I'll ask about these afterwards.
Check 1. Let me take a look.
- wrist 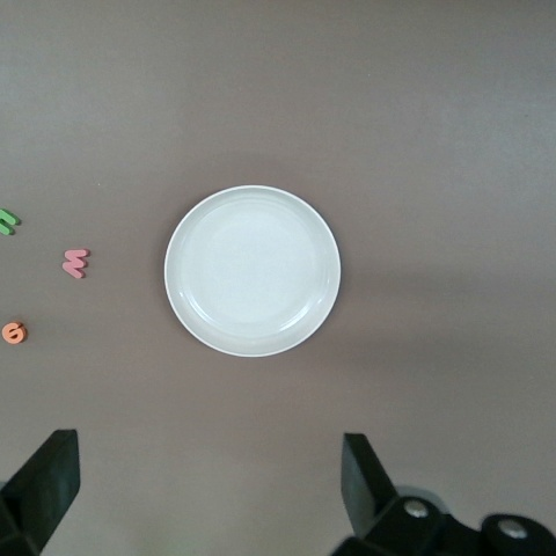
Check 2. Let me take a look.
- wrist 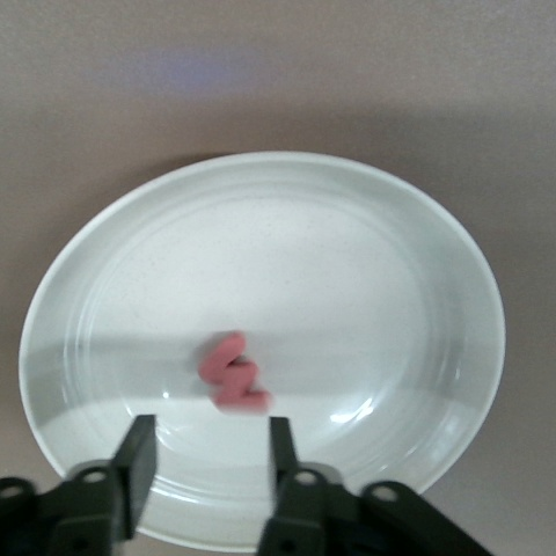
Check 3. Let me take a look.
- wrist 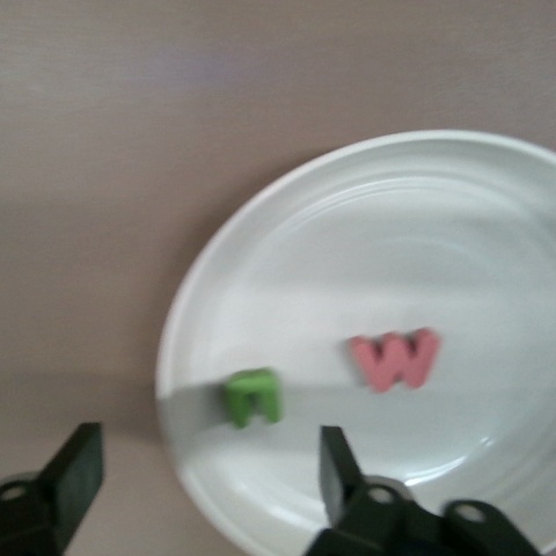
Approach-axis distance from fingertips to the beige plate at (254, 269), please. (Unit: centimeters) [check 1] 37 centimeters forward.
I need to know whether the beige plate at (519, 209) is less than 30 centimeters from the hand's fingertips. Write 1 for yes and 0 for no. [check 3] 1
